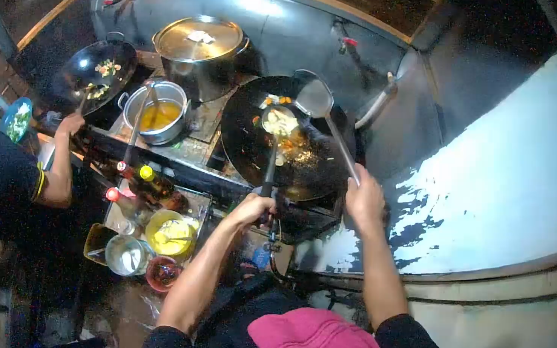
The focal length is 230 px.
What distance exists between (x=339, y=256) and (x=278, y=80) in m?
0.732

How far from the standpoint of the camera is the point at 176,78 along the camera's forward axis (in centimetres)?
75.8

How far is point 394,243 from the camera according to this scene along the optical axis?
1.616 ft

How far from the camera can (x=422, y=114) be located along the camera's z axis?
0.662 m

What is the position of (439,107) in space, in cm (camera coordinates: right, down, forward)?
(51.4, -21.3, 58.4)

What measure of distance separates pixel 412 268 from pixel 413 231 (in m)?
0.080

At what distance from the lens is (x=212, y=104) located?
861mm

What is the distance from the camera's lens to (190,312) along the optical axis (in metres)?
0.325

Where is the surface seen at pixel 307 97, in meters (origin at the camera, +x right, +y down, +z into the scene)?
(0.097, -0.250, 0.730)

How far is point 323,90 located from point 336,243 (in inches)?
21.01

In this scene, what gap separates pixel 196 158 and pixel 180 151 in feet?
0.221

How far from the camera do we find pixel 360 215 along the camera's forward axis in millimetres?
430

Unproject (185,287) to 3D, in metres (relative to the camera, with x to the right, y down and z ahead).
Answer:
(-0.156, 0.195, 0.338)

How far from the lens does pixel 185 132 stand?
0.780m

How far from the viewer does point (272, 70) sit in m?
0.941

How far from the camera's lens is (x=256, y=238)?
144.0 centimetres
